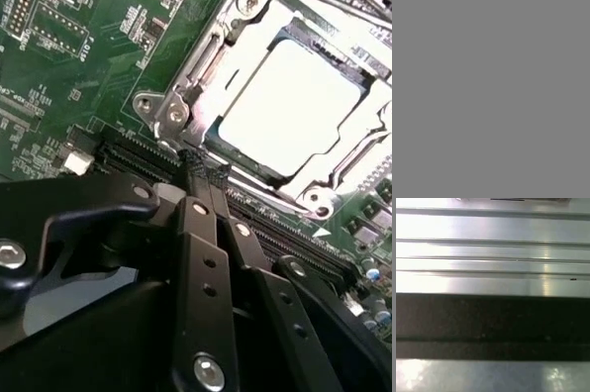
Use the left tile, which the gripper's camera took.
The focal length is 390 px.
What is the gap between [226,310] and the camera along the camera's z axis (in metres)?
0.08

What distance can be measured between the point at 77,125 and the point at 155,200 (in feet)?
0.23

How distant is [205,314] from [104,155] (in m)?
0.10

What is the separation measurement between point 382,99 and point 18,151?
14.8 centimetres

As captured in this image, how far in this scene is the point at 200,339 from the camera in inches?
2.67

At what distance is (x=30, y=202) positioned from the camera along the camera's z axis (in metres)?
0.09

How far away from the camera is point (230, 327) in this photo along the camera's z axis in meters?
0.07

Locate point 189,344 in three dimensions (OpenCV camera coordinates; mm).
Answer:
(-1, 25, 66)

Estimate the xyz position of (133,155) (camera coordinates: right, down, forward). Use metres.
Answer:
(-0.027, -0.017, 0.165)

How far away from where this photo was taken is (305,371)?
2.85 inches

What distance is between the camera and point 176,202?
4.91 inches

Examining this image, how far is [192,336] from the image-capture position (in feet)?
0.22

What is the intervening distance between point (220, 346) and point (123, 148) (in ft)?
0.36

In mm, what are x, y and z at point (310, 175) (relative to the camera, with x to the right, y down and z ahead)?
(47, -8, 168)

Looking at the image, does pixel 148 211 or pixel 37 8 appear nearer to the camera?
pixel 148 211

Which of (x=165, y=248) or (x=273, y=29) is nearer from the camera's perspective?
(x=165, y=248)

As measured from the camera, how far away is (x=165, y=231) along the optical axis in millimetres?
110

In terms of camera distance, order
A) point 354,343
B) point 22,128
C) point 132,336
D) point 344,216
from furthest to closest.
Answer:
point 344,216
point 22,128
point 354,343
point 132,336

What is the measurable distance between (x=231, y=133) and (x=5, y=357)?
11.8 centimetres

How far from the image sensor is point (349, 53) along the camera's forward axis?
146mm

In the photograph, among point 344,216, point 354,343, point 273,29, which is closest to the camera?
point 354,343

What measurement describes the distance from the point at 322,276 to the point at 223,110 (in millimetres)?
102

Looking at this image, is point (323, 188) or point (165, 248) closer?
point (165, 248)
